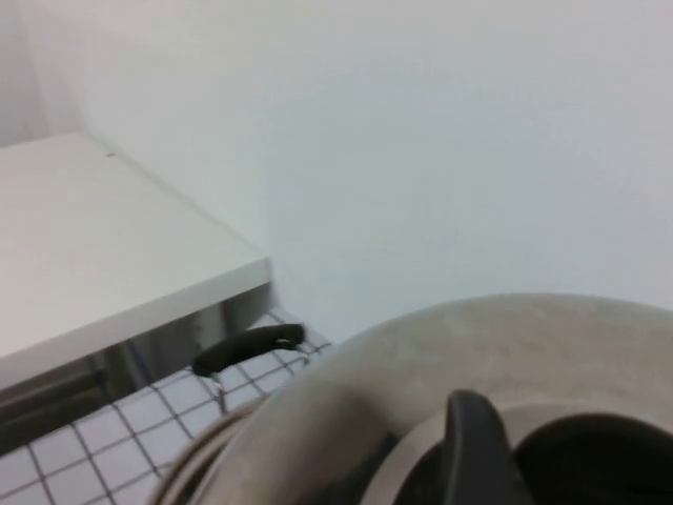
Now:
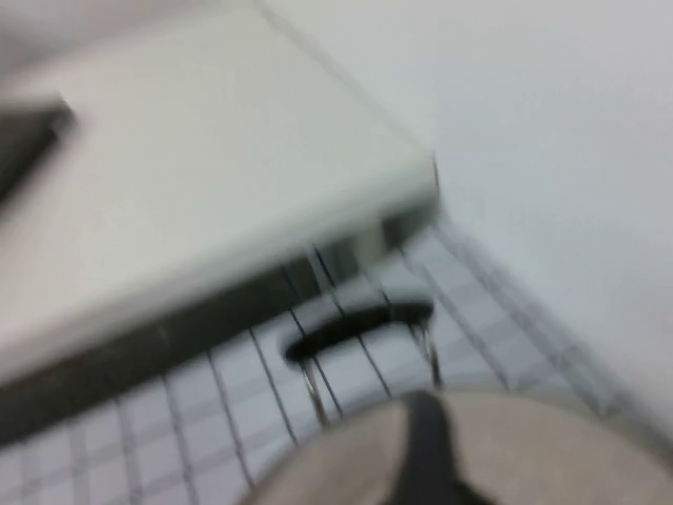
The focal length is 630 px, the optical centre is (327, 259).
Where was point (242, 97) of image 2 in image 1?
[76, 180]
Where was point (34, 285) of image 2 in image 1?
out of view
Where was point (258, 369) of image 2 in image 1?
[113, 418]
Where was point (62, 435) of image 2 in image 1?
out of view
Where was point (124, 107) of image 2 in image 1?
out of view
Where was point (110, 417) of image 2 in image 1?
out of view
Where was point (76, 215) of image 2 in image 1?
out of view
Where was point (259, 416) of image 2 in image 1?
[119, 457]
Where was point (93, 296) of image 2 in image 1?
out of view
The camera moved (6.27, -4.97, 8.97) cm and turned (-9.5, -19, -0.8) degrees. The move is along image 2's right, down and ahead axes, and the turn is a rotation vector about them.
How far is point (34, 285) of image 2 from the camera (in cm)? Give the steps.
Match in image 1: out of view, so can't triangulate
Depth by eye ≈ 56.7 cm
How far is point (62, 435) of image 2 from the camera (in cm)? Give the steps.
Match in image 1: out of view, so can't triangulate
Depth by eye ≈ 52.8 cm
